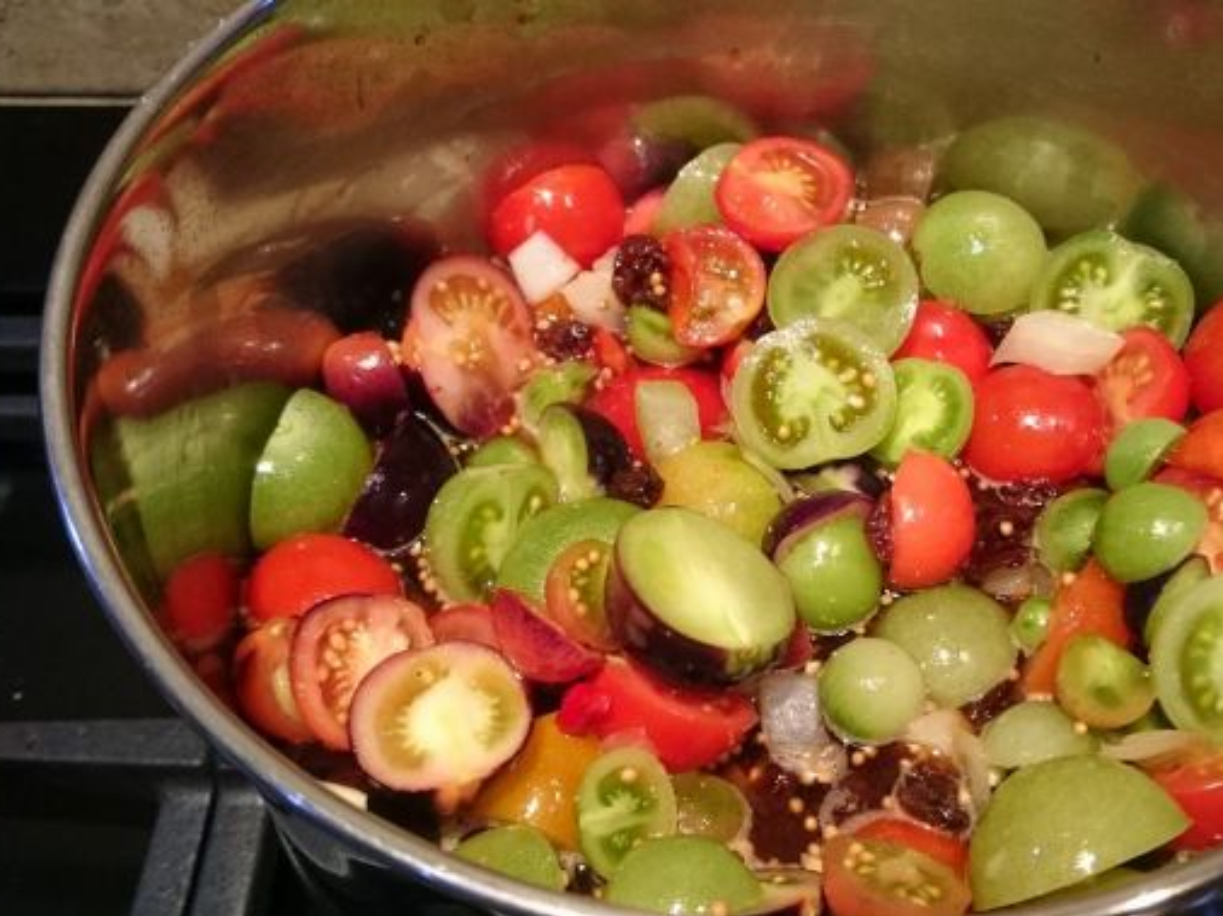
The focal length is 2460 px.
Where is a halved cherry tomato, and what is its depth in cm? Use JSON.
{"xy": [658, 714], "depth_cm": 39.4}
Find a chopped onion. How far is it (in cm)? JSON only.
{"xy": [1057, 344], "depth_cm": 44.3}
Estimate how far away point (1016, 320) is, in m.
0.452
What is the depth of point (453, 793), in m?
0.389
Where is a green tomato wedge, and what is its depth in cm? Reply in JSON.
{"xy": [1064, 827], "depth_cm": 36.8}
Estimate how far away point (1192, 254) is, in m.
0.456
